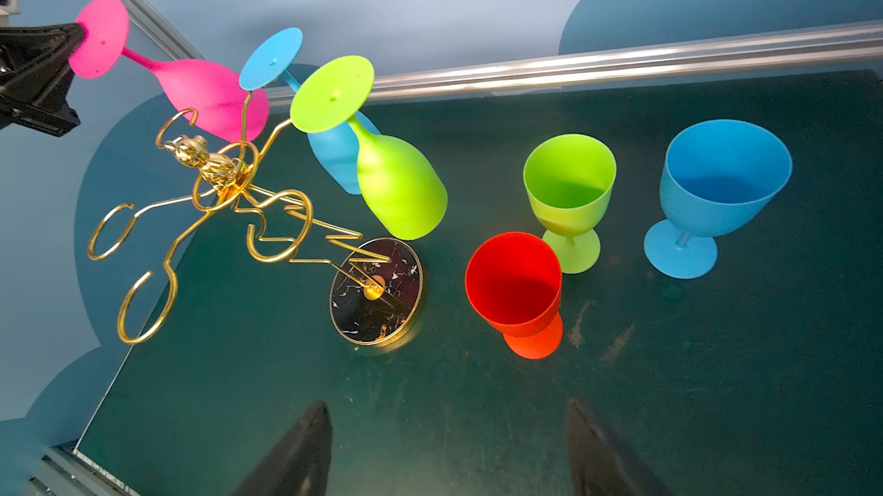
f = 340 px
Suppose the blue cup seen at [727, 162] and the green cup seen at [571, 166] trade spots. Would the blue cup seen at [727, 162] then be the one farther left in the image? Return JSON.
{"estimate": "yes"}
Horizontally speaking, is the green cup seen at [571, 166] between the blue cup seen at [727, 162] and the left edge of the image? Return JSON.
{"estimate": "yes"}
